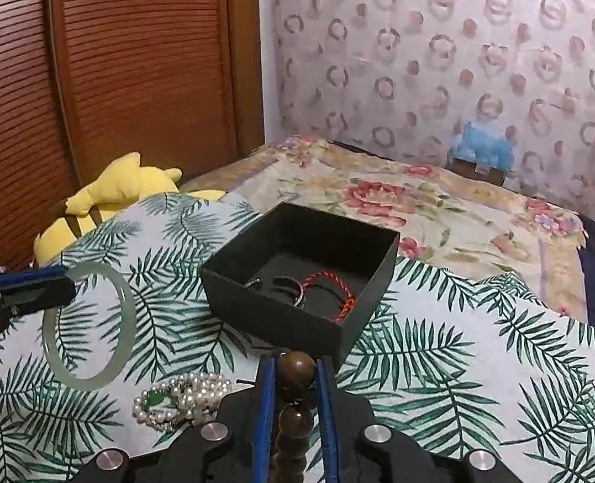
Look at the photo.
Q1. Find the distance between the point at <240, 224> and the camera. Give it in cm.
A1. I'd say 43.3 centimetres.

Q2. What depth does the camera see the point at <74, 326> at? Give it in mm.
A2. Close to 287 millimetres.

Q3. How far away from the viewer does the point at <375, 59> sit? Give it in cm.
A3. Roughly 182.6 centimetres from the viewpoint.

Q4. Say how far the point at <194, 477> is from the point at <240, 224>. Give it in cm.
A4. Just about 38.7 centimetres.

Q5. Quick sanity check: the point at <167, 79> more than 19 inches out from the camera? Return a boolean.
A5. true

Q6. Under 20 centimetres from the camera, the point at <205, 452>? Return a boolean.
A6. true

